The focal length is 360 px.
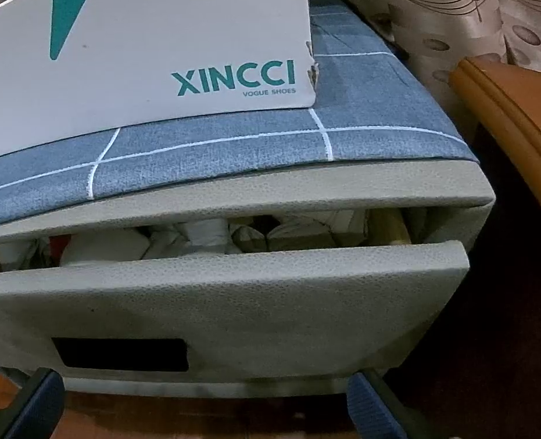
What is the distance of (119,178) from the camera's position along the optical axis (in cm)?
20.1

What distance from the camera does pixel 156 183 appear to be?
0.202 m

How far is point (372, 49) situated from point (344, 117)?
0.499 feet

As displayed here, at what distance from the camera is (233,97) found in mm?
229

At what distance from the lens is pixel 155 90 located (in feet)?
0.714

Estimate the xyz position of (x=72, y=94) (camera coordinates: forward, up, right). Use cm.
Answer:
(20.9, 9.0, -13.0)

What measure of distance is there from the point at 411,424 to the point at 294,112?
203 millimetres

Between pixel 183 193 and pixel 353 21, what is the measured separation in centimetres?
33.7

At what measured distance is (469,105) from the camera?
0.829 feet

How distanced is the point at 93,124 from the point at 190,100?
72 millimetres

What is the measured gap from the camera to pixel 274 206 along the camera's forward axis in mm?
197

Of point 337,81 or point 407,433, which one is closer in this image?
point 407,433

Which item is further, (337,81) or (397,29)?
(397,29)

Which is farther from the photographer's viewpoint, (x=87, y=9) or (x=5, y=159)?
(x=5, y=159)

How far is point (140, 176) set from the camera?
0.661ft

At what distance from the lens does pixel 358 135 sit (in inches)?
8.82

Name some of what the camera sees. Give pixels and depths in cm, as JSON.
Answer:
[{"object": "white XINCCI shoe box", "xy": [138, 62], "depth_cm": 20.1}]

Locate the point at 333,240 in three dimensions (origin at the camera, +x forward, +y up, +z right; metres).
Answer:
(0.306, -0.017, 0.055)
